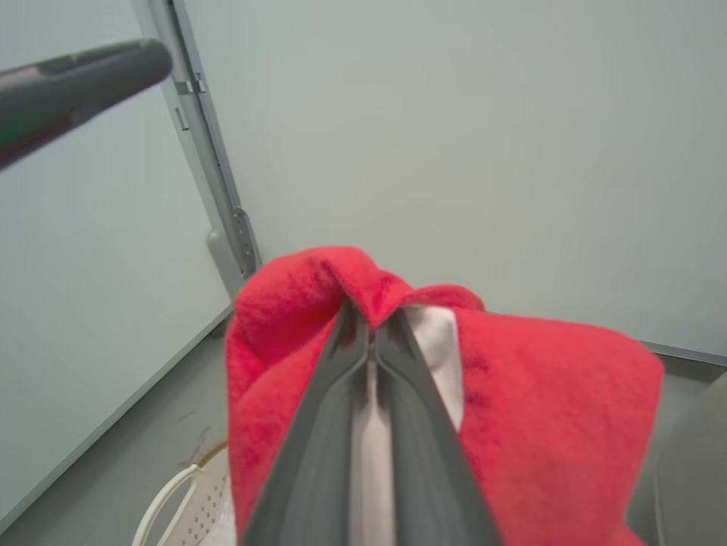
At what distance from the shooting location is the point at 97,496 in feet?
1.841

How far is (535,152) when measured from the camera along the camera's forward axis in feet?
1.712

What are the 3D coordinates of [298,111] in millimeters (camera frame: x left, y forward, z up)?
(110, 629, 274)

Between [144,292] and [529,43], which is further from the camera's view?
[144,292]

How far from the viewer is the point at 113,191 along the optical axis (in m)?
0.526

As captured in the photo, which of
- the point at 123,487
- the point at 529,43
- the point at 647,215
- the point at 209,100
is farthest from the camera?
the point at 209,100

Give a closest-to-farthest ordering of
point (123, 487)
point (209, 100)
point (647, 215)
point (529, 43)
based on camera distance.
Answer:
point (529, 43), point (647, 215), point (123, 487), point (209, 100)

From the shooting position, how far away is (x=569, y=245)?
22.60 inches

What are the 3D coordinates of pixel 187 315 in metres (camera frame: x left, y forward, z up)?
(0.328, 0.687, -0.079)

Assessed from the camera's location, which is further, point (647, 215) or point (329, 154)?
point (329, 154)

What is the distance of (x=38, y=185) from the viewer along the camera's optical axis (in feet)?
1.440

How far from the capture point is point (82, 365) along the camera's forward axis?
52.5 cm

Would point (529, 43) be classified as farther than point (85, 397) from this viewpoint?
No

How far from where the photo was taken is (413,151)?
1.935ft

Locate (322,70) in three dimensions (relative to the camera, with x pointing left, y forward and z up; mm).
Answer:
(62, 573, 314)

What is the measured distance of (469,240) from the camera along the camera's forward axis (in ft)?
2.090

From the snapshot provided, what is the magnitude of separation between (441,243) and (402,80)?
10.74 inches

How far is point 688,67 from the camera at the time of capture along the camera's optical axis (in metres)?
0.408

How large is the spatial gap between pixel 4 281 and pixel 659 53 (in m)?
0.810

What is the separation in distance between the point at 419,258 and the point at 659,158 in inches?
14.85

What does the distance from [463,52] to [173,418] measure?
0.756 metres

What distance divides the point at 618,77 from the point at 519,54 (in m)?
0.119

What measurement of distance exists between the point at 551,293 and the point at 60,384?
762 mm
